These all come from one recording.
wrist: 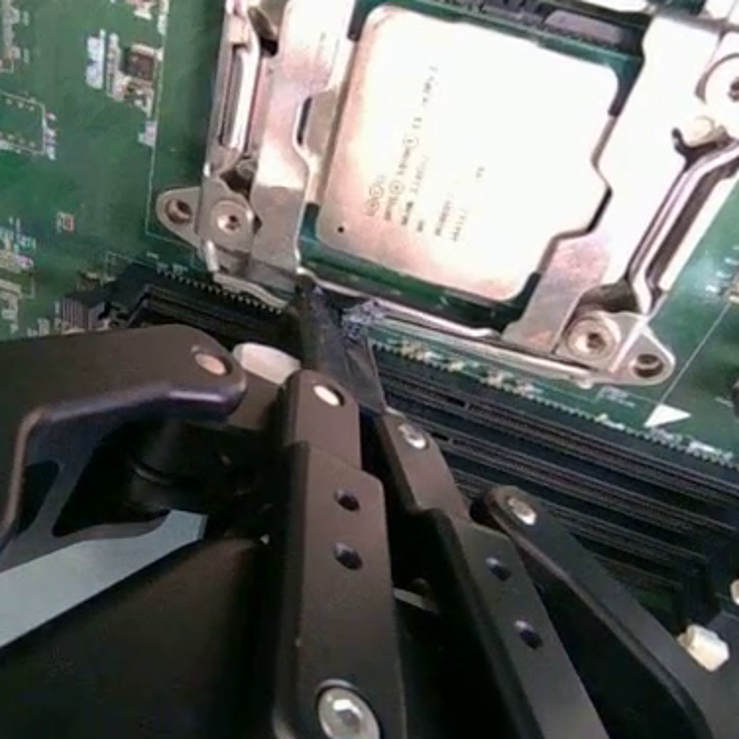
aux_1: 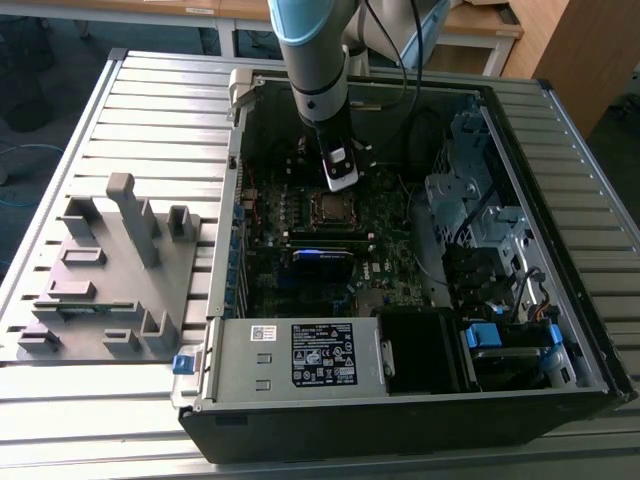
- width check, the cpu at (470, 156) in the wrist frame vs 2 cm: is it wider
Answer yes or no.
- Yes.
